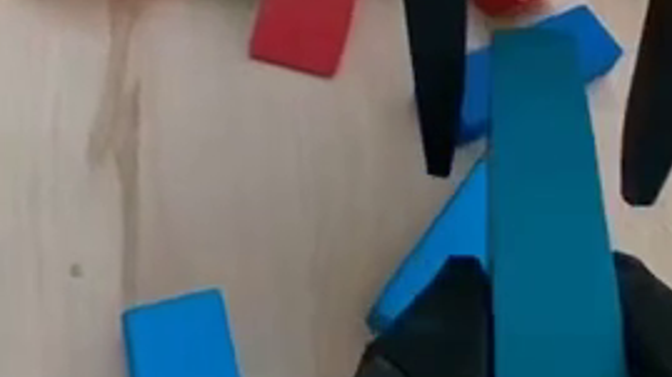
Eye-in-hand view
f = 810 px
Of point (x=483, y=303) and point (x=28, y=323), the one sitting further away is point (x=28, y=323).
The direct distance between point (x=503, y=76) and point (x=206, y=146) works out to 15 centimetres.
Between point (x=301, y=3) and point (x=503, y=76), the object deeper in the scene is point (x=301, y=3).
